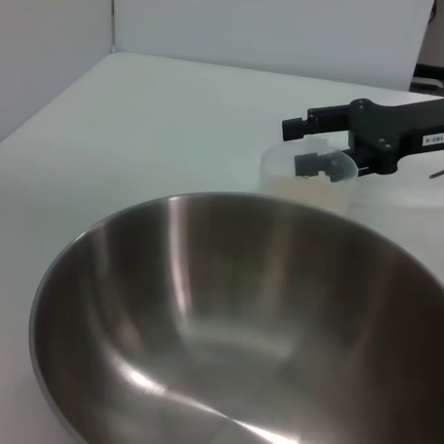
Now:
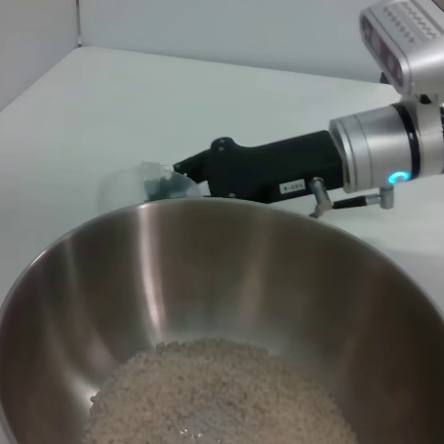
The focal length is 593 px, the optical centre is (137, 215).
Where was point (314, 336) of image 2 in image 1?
[332, 325]
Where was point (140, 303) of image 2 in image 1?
[167, 290]
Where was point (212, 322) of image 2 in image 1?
[235, 310]
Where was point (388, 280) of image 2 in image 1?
[404, 272]
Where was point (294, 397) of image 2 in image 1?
[311, 382]
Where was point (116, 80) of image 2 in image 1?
[147, 83]
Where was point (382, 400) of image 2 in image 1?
[394, 385]
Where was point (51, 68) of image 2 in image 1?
[85, 71]
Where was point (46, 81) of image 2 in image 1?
[80, 83]
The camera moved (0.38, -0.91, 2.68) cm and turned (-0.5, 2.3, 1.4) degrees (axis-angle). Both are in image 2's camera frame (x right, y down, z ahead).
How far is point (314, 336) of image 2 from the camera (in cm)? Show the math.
Same point in image 1: (332, 325)
Lens distortion: small
Without the rotation = (332, 325) rotated by (0.5, -2.3, -1.4) degrees = (308, 314)
Disparity in y = 314 - 336 = -22 px
Pixels from centre = 314 - 215 = 99 px
Depth = (focal length * move down - pixels from centre * move ahead) / disparity = (593 * (-0.91) - 99 * 2.68) / (-22) = (-539.63 - 265.32) / (-22) = -804.95 / (-22) = 36.6 cm
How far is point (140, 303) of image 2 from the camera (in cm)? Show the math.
Same point in image 1: (167, 290)
Lens distortion: small
Without the rotation = (167, 290) rotated by (0.5, -2.3, -1.4) degrees = (145, 284)
Disparity in y = 284 - 303 = -19 px
Pixels from centre = 284 - 215 = 69 px
Depth = (focal length * move down - pixels from centre * move ahead) / disparity = (593 * (-0.91) - 69 * 2.68) / (-19) = (-539.63 - 184.92) / (-19) = -724.55 / (-19) = 38.1 cm
